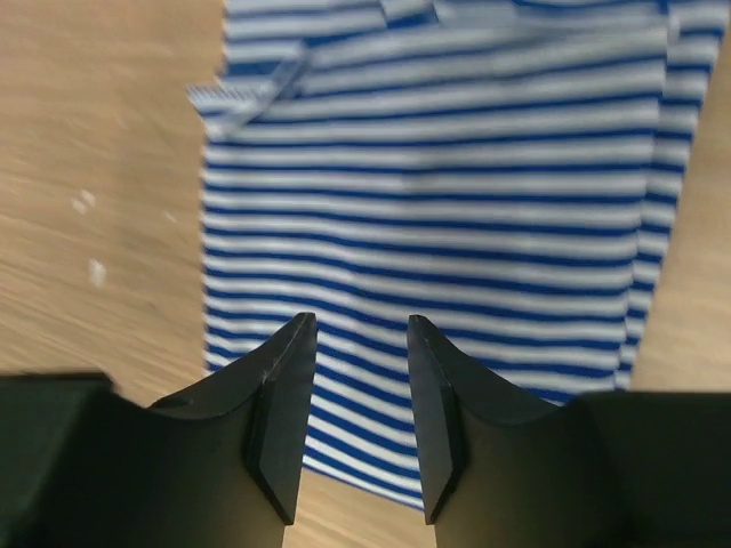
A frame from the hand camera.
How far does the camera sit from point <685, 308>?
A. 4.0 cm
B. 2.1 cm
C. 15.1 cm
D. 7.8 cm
C. 15.1 cm

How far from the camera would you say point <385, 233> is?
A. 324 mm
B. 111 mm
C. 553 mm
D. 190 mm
D. 190 mm

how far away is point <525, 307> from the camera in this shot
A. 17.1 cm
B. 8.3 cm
A. 17.1 cm

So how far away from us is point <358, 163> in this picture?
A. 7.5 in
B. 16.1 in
A. 7.5 in

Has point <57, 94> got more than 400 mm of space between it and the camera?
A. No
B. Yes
A. No

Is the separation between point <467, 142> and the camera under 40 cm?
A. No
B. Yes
B. Yes

